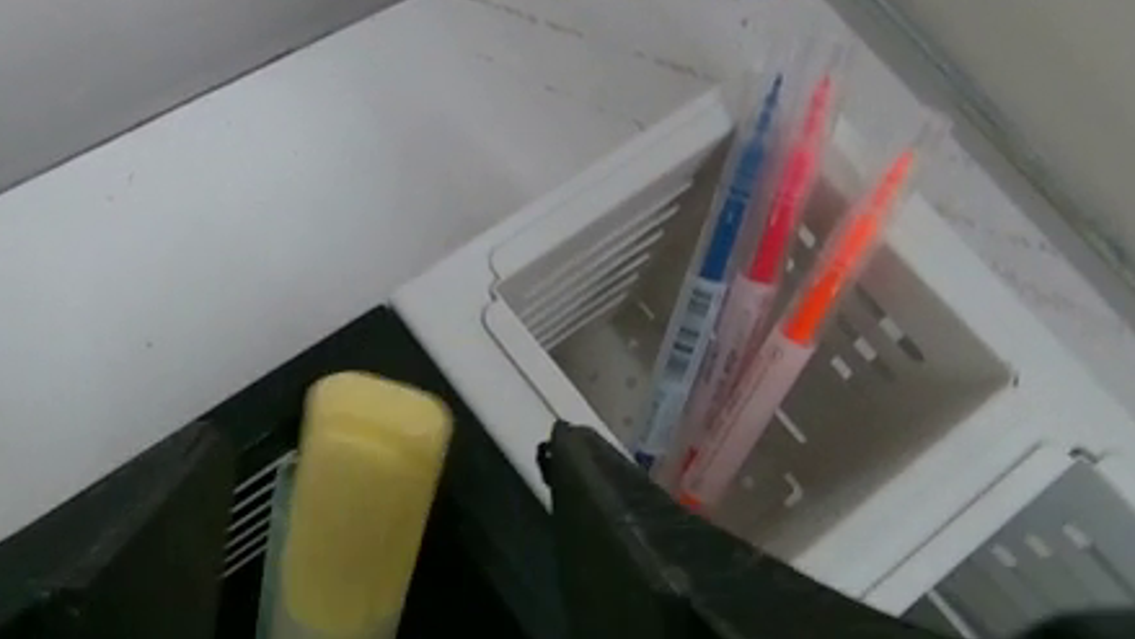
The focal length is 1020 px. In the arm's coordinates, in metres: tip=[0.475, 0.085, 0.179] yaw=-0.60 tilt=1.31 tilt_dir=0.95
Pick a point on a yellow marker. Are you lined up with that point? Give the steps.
Yellow marker: at (350, 523)
Where the gripper would land if it went straight down: (382, 478)
Offset right in the picture: about -0.005 m
Offset up in the picture: about -0.007 m
Picture right, in the arm's axes = (cos(yaw), sin(yaw)) = (cos(-0.60), sin(-0.60)) = (0.825, -0.565)
Picture up, in the arm's axes = (-sin(yaw), cos(yaw)) = (0.565, 0.825)
Move = offset right * picture right + offset up * picture up = -0.005 * (0.825, -0.565) + (-0.007) * (0.565, 0.825) = (-0.008, -0.003) m
New position = tip + move = (0.475, 0.085) + (-0.008, -0.003) = (0.467, 0.082) m
Distance to move = sqrt((-0.008)^2 + (-0.003)^2) = 0.009 m
Lined up (within 0.02 m)? 0.009 < 0.02, so yes
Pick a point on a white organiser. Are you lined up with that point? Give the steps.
White organiser: at (947, 446)
Where the gripper would land if it went straight down: (382, 478)
Offset right in the picture: about 0.108 m
Offset up in the picture: about 0.012 m
Picture right, in the arm's axes = (cos(yaw), sin(yaw)) = (cos(-0.60), sin(-0.60)) = (0.825, -0.565)
Picture up, in the arm's axes = (-sin(yaw), cos(yaw)) = (0.565, 0.825)
Move = offset right * picture right + offset up * picture up = 0.108 * (0.825, -0.565) + 0.012 * (0.565, 0.825) = (0.096, -0.051) m
New position = tip + move = (0.475, 0.085) + (0.096, -0.051) = (0.571, 0.034) m
Distance to move = sqrt(0.096^2 + (-0.051)^2) = 0.109 m
Lined up (within 0.02 m)? 0.109 >= 0.02, so no
